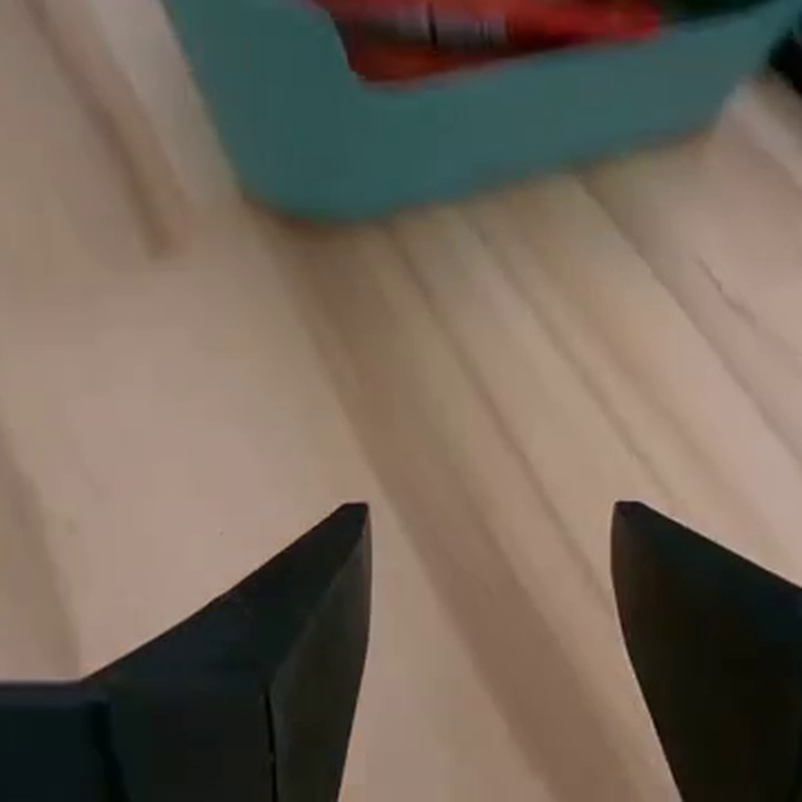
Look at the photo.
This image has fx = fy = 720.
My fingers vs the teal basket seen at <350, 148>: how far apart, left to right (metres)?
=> left: 0.038 metres
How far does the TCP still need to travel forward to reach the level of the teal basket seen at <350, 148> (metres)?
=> approximately 0.168 metres
